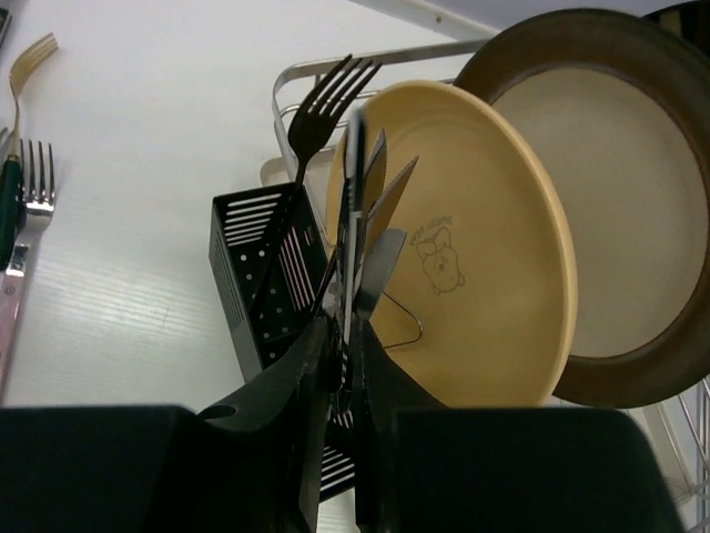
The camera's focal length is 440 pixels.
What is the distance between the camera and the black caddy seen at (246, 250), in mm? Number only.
318
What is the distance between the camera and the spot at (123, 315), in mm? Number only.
333
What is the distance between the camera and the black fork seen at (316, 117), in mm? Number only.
206
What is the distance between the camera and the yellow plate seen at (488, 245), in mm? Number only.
228
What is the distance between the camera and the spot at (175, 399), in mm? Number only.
331
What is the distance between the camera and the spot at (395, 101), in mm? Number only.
237
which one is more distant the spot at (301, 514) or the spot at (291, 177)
spot at (291, 177)
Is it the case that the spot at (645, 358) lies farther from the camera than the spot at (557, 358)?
Yes.
